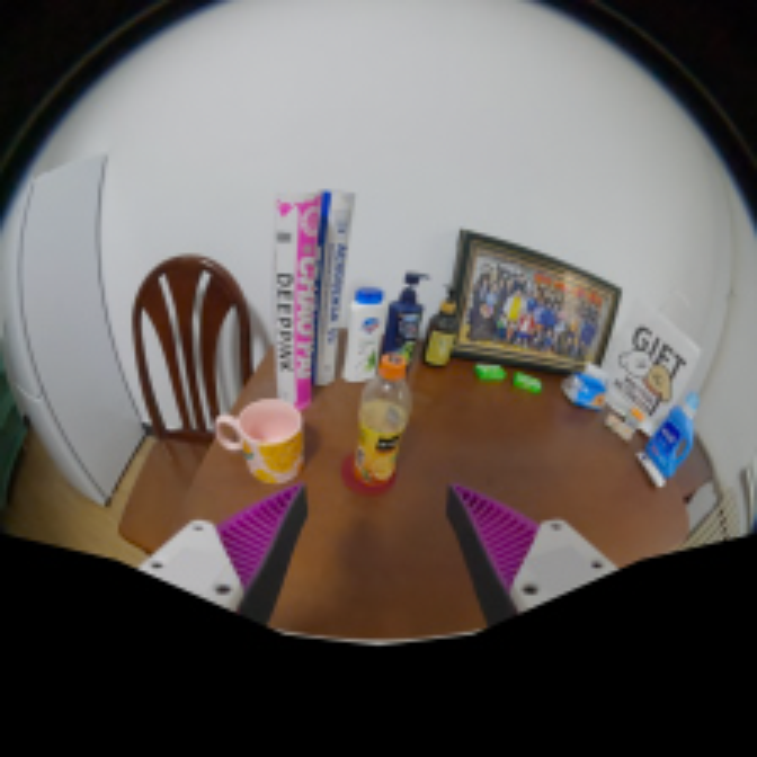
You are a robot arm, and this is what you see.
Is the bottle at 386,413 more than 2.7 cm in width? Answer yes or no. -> Yes
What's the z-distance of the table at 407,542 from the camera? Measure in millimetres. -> It's about 368 mm away.
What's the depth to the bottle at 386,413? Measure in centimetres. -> It's roughly 34.2 cm from the lens.
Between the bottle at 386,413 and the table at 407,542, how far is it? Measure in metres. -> Around 0.194 m, point to point.
